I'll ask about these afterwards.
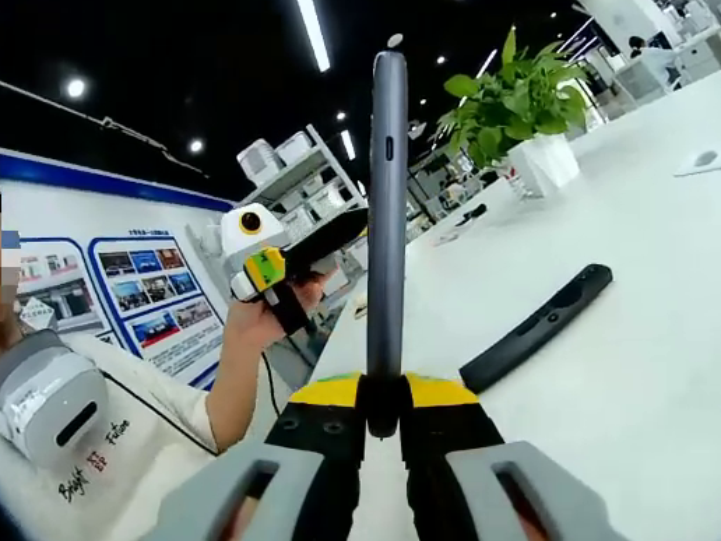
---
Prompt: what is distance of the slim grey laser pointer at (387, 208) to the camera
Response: About 10 centimeters.

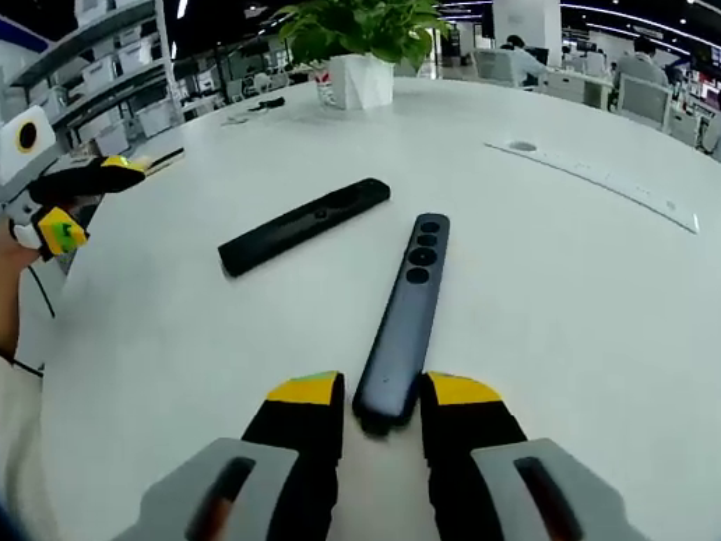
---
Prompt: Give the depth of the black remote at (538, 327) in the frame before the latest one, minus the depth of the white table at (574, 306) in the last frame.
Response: 5 centimeters.

